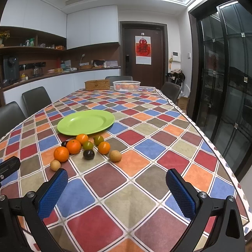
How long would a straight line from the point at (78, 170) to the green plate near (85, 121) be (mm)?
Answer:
approximately 254 mm
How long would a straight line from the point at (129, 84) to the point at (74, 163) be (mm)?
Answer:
approximately 909 mm
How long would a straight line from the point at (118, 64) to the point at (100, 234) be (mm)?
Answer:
approximately 2491 mm
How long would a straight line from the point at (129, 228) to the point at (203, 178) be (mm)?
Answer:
approximately 193 mm
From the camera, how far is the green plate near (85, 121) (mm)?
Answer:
approximately 457 mm
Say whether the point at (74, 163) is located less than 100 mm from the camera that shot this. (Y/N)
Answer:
N
